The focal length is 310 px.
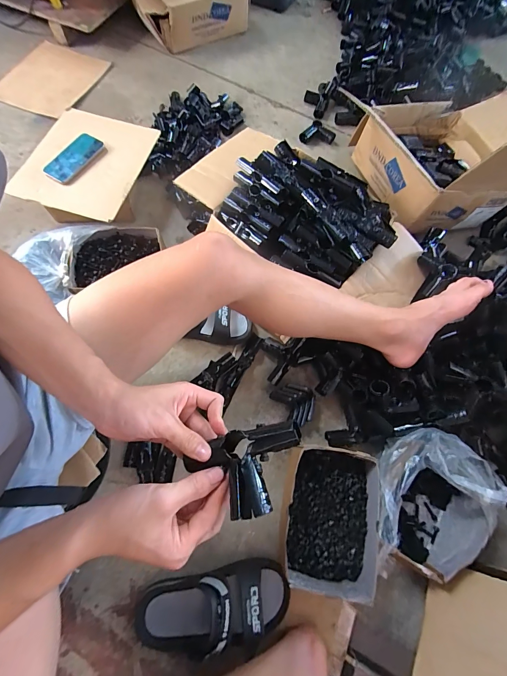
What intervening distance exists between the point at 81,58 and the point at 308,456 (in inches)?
55.49

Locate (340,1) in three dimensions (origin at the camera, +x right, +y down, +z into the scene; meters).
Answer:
(0.350, -1.365, 1.137)

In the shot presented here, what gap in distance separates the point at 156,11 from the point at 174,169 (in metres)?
0.585

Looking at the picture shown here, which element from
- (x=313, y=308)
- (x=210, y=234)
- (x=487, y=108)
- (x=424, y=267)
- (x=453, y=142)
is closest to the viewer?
(x=210, y=234)

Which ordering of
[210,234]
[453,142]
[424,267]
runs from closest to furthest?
[210,234] < [424,267] < [453,142]

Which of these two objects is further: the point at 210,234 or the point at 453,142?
the point at 453,142

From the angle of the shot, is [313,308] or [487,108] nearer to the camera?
[313,308]

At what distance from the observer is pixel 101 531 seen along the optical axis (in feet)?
0.956

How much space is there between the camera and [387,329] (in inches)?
22.62

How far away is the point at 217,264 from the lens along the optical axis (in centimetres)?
46.6

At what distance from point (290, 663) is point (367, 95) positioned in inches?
53.92

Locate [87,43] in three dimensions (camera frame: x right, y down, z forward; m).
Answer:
(-0.598, -1.068, 1.009)

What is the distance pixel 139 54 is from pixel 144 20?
0.098 metres

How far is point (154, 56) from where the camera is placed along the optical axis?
3.237 ft

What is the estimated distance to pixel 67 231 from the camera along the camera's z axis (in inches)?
25.59

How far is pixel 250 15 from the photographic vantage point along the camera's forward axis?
1045 mm

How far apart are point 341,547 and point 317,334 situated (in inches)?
14.66

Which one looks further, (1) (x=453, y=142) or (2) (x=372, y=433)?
(1) (x=453, y=142)

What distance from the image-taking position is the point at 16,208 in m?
0.789

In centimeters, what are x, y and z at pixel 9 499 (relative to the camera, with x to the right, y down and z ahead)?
(-28.6, 18.2, 38.0)

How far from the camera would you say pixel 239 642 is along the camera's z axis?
0.558 meters

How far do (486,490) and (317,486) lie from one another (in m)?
0.276

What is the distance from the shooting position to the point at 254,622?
0.546 m
